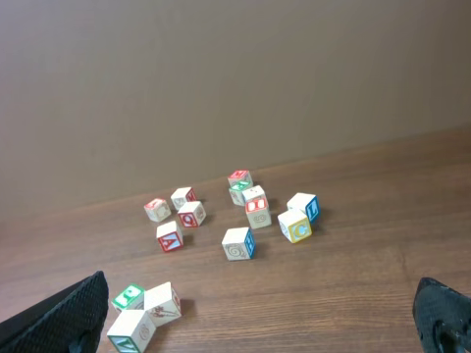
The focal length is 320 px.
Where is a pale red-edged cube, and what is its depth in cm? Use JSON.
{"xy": [190, 214], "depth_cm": 50.1}
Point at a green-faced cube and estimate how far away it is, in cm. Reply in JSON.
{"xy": [130, 299], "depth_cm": 34.9}
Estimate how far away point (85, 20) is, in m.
0.55
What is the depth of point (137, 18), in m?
0.54
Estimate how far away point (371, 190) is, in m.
0.46
